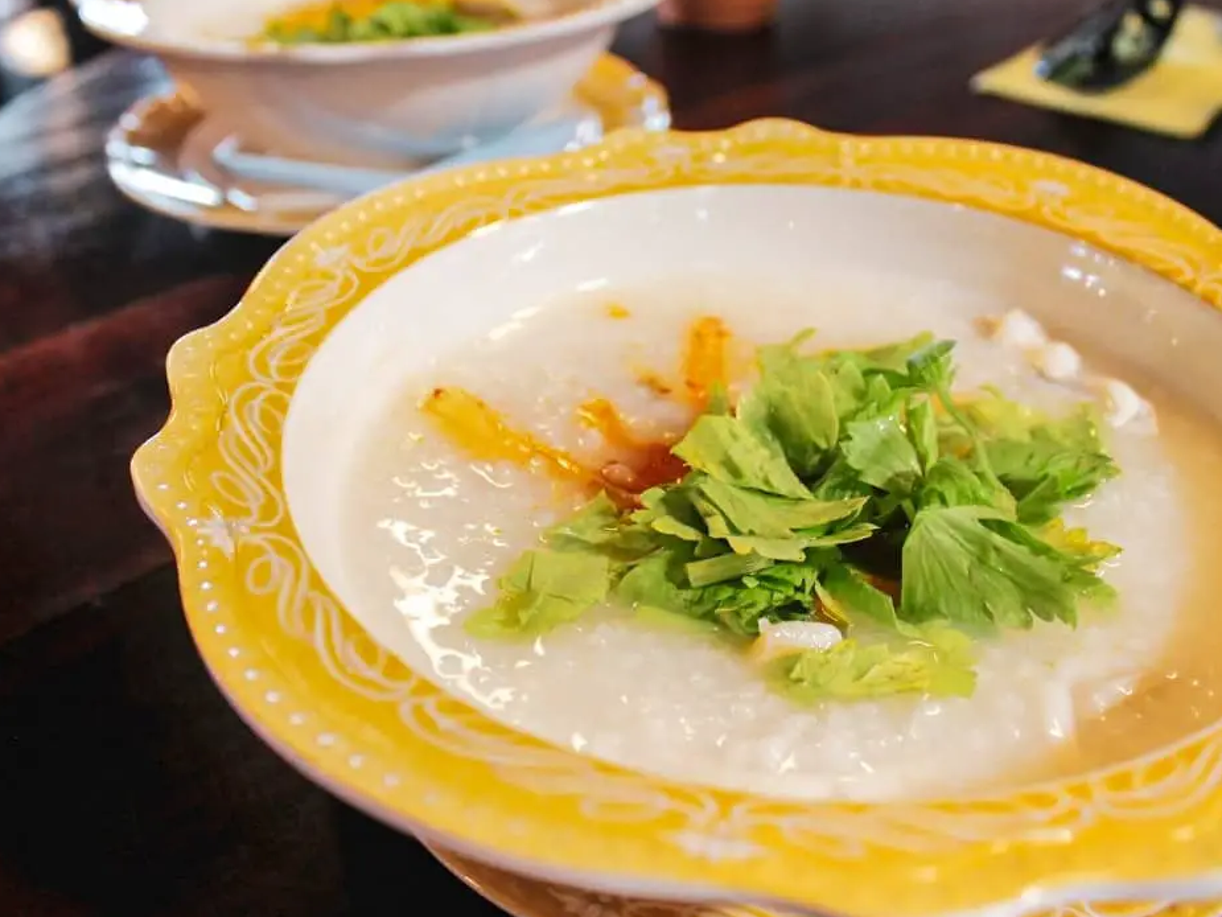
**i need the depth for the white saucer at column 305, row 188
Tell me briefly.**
The white saucer at column 305, row 188 is at a depth of 0.535 m.

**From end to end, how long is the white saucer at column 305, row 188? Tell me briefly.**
Measured end to end, the white saucer at column 305, row 188 is approximately 0.179 m.

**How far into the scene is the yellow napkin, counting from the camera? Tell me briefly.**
Looking through the camera, the yellow napkin is about 0.652 m away.

